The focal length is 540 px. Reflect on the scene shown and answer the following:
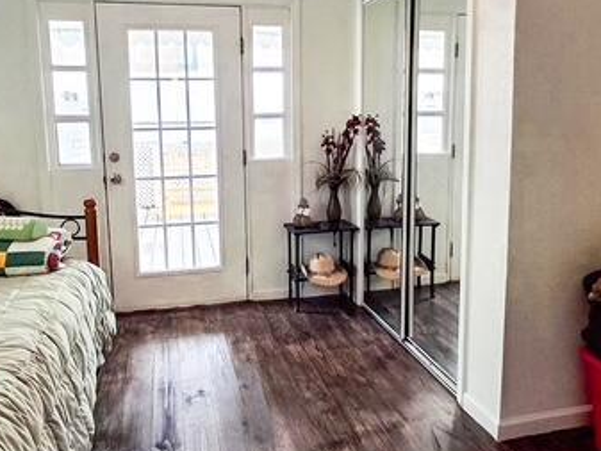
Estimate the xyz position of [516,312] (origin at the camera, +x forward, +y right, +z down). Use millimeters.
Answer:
(2170, 846, 337)

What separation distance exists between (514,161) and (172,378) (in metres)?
1.89

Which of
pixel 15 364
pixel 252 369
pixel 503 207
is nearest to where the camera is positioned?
pixel 15 364

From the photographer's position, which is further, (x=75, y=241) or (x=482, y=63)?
(x=75, y=241)

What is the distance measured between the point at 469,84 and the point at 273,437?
1.66 m

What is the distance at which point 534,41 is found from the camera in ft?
6.48

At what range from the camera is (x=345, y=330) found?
11.0ft

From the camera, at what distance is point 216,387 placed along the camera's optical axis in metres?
2.66

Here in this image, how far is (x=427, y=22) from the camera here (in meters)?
2.79

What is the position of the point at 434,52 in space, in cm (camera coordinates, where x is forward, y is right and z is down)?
(282, 70, -92)

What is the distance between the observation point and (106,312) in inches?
111

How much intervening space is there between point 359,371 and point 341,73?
194cm

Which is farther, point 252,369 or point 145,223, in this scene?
point 145,223

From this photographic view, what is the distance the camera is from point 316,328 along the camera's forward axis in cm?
336

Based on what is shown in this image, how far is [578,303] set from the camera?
2232 millimetres

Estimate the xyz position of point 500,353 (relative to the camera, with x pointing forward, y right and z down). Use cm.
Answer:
(221, 79, 50)

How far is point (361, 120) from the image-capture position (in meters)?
3.47

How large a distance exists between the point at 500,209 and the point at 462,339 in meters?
0.66

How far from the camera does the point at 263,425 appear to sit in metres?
2.36

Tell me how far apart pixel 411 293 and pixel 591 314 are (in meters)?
1.13

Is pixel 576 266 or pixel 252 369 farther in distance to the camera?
pixel 252 369

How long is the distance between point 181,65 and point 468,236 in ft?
6.79

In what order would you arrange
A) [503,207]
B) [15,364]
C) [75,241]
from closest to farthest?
1. [15,364]
2. [503,207]
3. [75,241]
